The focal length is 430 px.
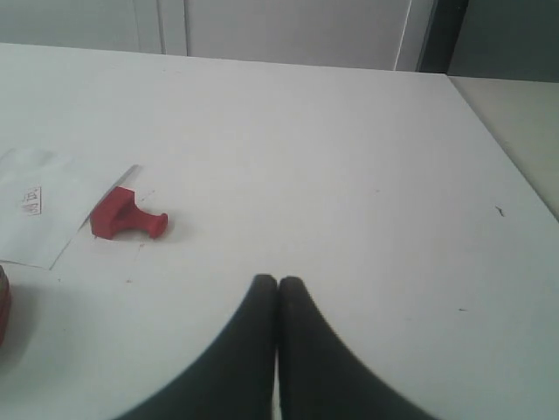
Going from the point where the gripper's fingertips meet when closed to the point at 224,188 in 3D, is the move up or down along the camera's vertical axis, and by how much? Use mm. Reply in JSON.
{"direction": "up", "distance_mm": 36}

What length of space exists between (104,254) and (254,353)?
0.291 m

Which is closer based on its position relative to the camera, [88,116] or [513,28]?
[88,116]

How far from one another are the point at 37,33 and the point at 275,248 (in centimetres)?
96.8

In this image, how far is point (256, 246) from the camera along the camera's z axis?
354mm

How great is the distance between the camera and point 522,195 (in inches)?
17.29

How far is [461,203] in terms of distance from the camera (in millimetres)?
421

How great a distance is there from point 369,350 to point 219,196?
7.54 inches

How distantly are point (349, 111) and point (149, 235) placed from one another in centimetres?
32.5

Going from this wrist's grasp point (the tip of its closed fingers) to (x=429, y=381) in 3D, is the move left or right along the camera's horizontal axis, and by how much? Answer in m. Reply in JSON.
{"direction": "right", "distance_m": 0.095}

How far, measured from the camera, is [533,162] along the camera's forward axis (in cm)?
50.6

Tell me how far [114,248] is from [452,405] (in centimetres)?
26.1

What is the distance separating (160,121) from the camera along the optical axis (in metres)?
0.514

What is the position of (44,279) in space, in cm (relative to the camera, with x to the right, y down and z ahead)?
(-16.9, 6.3, 31.5)

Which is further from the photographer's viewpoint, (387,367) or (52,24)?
(52,24)

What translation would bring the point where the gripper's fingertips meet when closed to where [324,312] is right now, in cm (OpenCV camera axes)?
(3.4, 5.4, 18.8)

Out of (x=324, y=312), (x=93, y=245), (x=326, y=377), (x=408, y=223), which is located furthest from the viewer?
(x=408, y=223)

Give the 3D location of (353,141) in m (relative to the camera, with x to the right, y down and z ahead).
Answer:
(0.089, -0.060, 0.504)

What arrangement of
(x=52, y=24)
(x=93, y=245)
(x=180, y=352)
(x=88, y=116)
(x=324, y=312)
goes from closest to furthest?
(x=180, y=352) → (x=324, y=312) → (x=93, y=245) → (x=88, y=116) → (x=52, y=24)

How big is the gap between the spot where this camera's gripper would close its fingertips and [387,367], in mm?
190

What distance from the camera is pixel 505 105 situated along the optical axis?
62.8 cm

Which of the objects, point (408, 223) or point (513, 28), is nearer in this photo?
point (408, 223)

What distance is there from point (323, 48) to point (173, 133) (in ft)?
1.997

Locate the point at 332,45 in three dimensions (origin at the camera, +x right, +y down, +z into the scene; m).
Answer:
(0.125, -0.336, 0.987)

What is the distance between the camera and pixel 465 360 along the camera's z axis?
0.934 feet

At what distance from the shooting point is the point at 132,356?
273mm

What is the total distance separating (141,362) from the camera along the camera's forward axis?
0.270 meters
